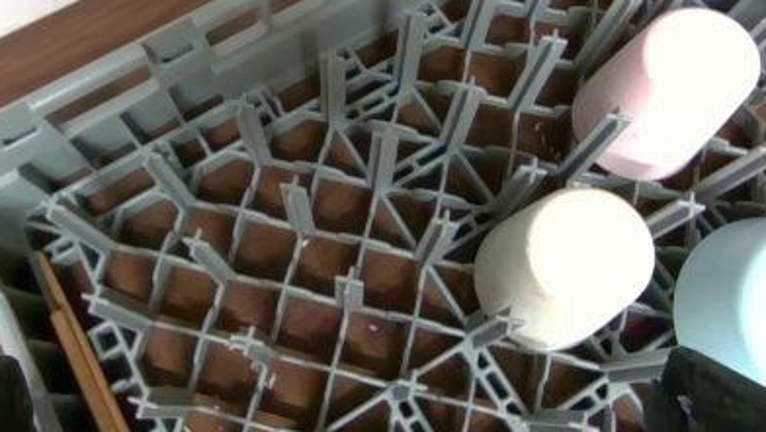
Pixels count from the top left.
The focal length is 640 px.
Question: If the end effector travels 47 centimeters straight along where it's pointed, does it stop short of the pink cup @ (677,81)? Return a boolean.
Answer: false

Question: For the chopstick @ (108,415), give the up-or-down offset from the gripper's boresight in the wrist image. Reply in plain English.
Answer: From the hand camera's perspective, the chopstick @ (108,415) is offset from the gripper centerline by 18.6 centimeters down.

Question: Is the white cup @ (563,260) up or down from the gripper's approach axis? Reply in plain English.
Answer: To aim directly at the white cup @ (563,260), the end effector must shift, in its own frame, down.

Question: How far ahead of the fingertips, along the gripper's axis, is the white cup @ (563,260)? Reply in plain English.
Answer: Along where the gripper points, the separation between its tips and the white cup @ (563,260) is 16.7 centimeters.

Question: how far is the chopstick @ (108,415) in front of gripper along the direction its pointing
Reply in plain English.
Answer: The fingertips would draw even with the chopstick @ (108,415) after a forward move of 18.3 centimeters.

